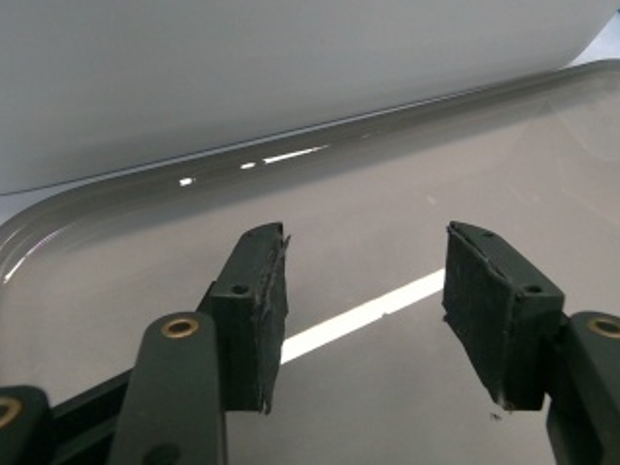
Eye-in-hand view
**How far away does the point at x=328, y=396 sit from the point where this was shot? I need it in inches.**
4.3

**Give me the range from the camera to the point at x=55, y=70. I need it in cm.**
10.1

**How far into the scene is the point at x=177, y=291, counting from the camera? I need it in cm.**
12.0

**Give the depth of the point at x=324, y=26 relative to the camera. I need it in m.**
0.122

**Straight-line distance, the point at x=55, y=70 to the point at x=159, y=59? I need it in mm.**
24

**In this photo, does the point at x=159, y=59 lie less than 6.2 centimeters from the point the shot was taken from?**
Nope

